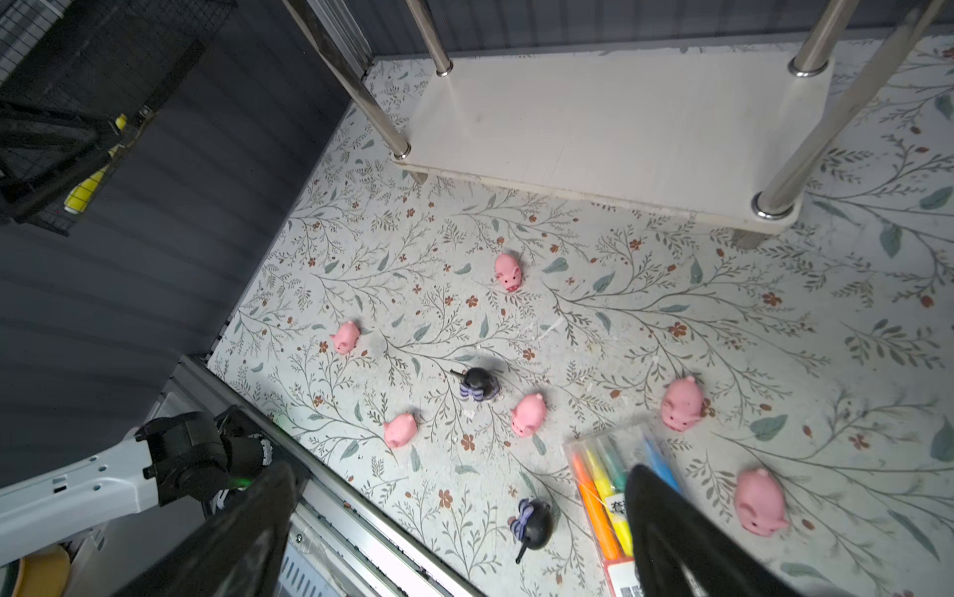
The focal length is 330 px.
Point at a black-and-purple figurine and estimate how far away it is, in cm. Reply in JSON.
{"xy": [531, 527], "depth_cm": 30.3}
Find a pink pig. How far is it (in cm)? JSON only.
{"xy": [760, 496], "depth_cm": 27.6}
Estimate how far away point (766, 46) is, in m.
0.44
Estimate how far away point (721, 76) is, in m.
0.37
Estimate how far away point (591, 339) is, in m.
0.39
